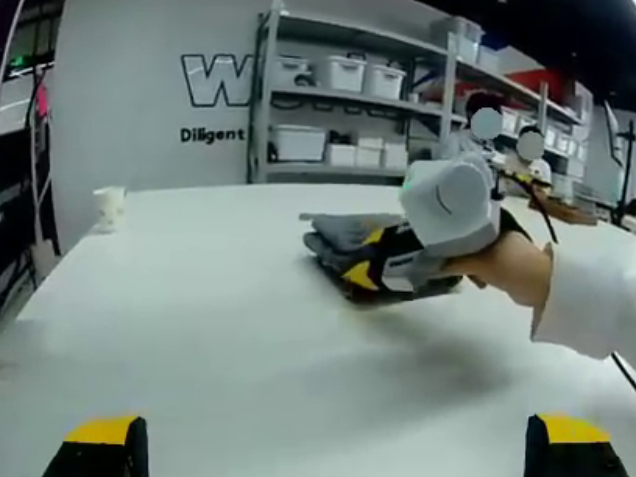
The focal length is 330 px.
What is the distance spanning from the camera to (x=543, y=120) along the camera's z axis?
2.99 m

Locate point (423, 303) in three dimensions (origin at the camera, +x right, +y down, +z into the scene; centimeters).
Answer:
(12.8, 7.7, 38.2)

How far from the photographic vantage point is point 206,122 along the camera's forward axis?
2450mm

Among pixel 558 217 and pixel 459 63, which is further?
pixel 459 63

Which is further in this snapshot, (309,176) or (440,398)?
(309,176)

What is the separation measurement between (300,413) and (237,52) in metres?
2.79

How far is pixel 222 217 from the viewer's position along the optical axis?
699 mm

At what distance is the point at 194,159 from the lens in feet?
8.20

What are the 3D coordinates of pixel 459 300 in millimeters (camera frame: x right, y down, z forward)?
(183, 77, 395)

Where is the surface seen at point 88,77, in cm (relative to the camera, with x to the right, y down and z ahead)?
(-175.4, -129.3, 185.5)

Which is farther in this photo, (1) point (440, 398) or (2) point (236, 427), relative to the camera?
(1) point (440, 398)

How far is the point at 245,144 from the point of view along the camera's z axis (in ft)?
8.59

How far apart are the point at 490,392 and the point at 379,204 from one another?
2.385ft

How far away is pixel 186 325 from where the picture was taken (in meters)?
0.31

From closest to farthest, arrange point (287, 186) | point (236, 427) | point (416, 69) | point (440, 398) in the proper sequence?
point (236, 427) < point (440, 398) < point (287, 186) < point (416, 69)

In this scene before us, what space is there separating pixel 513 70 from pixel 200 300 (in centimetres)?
476.5

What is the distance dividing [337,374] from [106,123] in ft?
8.74

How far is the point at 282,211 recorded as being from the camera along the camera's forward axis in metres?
0.78

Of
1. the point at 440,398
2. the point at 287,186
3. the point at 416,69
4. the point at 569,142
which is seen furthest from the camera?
the point at 569,142

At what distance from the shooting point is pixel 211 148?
253.0cm

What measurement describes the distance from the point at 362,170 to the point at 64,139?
7.888 feet

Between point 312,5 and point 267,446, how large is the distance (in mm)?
3163

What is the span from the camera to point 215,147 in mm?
2541
